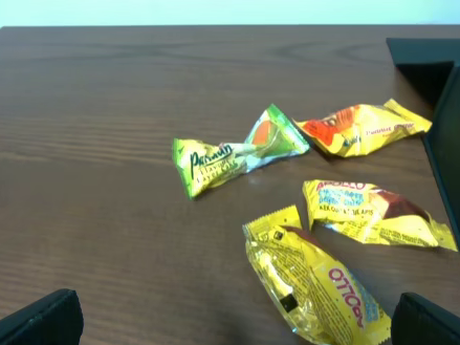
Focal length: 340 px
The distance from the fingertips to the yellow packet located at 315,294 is 12.6 centimetres.
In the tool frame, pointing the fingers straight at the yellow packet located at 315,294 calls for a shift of 5.1 centimetres to the right and 7.6 centimetres down.
